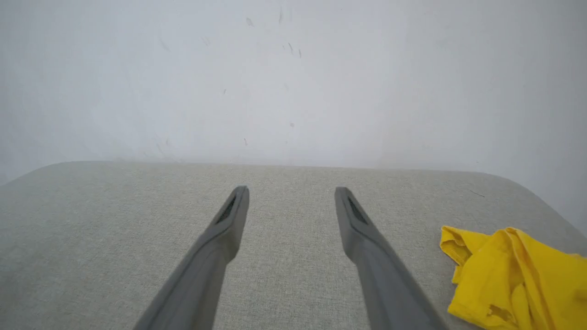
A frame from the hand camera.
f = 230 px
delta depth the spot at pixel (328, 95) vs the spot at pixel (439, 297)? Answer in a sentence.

The difference in camera distance, the spot at pixel (328, 95) minus the spot at pixel (439, 297), is 0.293 meters.

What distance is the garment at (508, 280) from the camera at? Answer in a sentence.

Relative to the camera, the garment at (508, 280) sits at a depth of 0.183 meters.

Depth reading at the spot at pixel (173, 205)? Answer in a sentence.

The camera sees the spot at pixel (173, 205) at a depth of 0.339 meters.

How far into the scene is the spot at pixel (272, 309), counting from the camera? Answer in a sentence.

In this image, the depth of the spot at pixel (272, 309) is roughly 0.204 meters.

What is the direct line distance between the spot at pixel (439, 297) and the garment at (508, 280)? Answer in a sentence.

The garment at (508, 280) lies at a distance from the spot at pixel (439, 297) of about 0.058 meters.

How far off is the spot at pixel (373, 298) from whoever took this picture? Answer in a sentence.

The camera sees the spot at pixel (373, 298) at a depth of 0.064 meters.

